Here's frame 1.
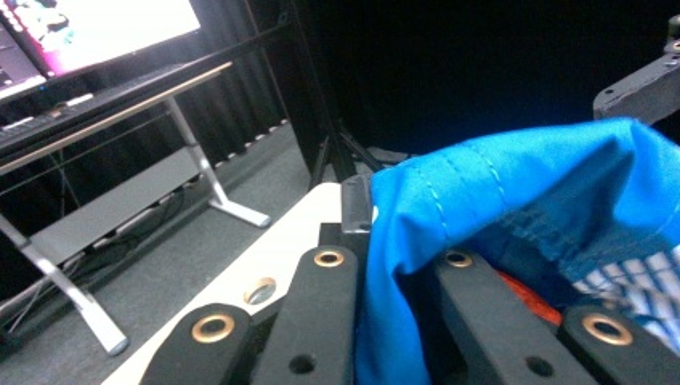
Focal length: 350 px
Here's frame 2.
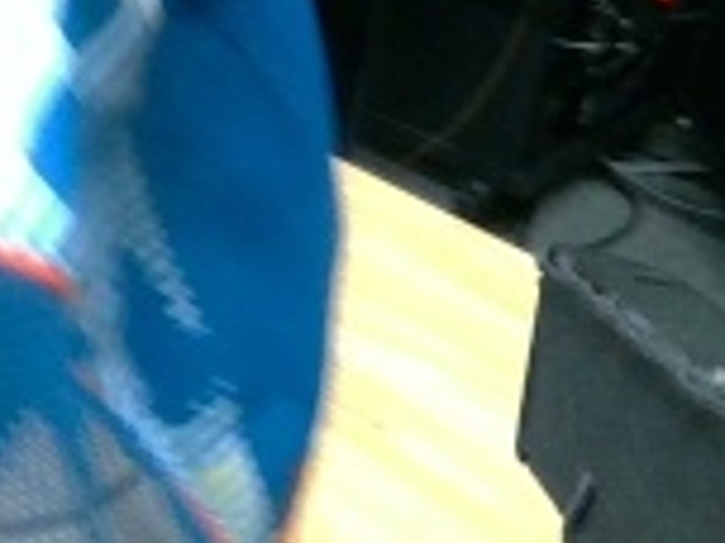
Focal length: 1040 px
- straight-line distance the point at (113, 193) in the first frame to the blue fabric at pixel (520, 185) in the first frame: 1.76 m.
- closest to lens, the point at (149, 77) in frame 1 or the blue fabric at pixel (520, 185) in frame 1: The blue fabric at pixel (520, 185) in frame 1.
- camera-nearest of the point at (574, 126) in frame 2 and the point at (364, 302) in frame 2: The point at (364, 302) in frame 2.
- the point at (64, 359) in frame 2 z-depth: 0.12 m.
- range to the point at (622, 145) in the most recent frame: 2.19 m.
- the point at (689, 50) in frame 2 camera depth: 2.13 m.
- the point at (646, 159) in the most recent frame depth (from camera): 2.23 m.
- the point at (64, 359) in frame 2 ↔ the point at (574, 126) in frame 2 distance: 1.96 m.
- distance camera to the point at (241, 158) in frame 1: 2.43 m.
